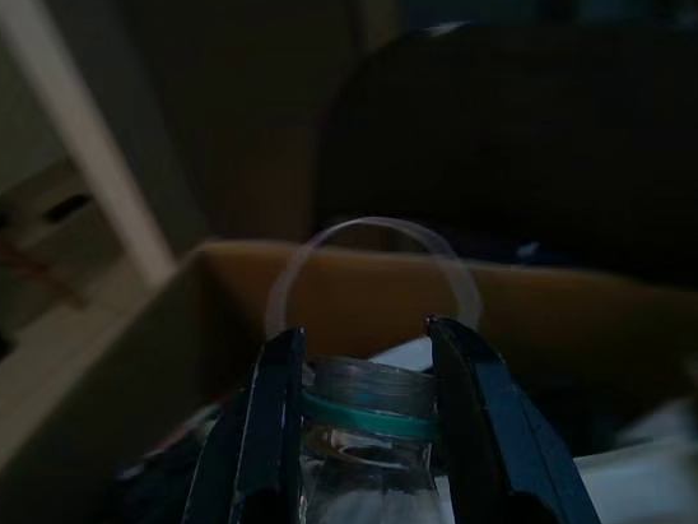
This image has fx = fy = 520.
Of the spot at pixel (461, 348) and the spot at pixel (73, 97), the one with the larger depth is the spot at pixel (73, 97).
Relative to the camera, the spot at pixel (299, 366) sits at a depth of 9.9 centimeters.
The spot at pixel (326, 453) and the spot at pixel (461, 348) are 3.2 centimeters apart.
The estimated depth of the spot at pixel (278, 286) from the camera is 50.6 centimeters.
